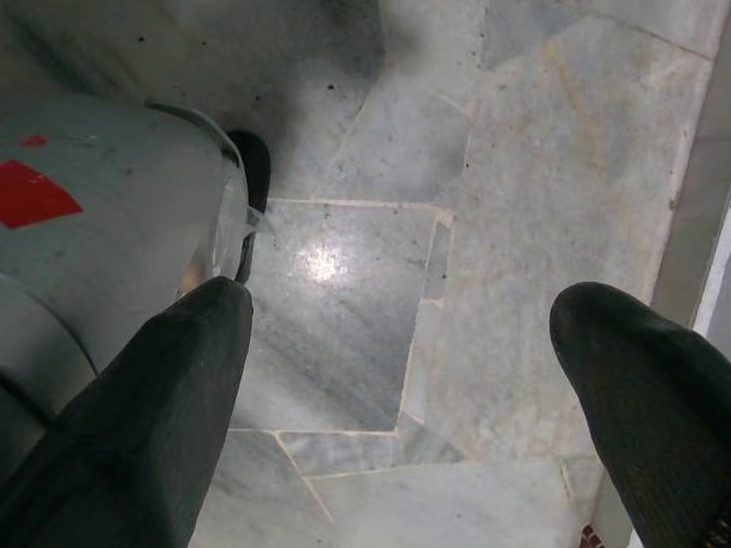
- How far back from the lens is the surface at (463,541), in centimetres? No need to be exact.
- About 73 centimetres
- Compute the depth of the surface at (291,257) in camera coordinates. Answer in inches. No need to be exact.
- About 23 inches
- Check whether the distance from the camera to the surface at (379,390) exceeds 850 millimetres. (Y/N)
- N
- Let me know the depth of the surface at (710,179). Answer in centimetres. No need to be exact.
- About 56 centimetres
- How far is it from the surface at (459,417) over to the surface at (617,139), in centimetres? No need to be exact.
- About 41 centimetres
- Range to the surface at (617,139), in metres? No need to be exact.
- About 0.59 metres
